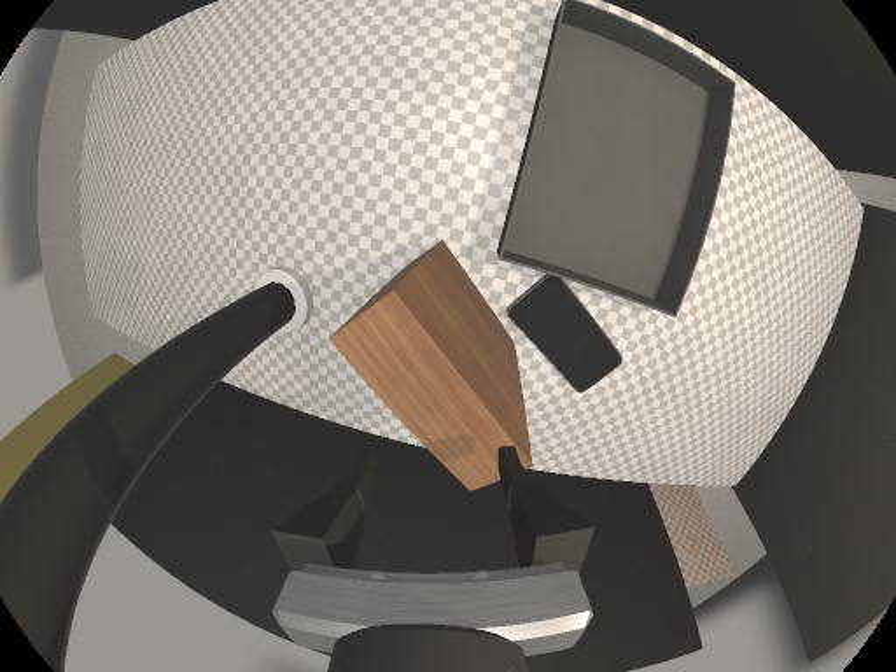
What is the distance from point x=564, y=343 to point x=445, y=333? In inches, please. Approx. 8.9 in.
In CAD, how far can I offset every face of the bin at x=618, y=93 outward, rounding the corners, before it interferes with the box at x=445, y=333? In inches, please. Approx. 1.7 in.
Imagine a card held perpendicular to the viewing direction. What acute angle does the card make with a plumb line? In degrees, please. Approx. 65°.
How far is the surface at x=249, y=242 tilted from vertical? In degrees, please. Approx. 90°.
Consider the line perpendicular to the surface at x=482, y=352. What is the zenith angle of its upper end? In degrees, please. Approx. 90°.
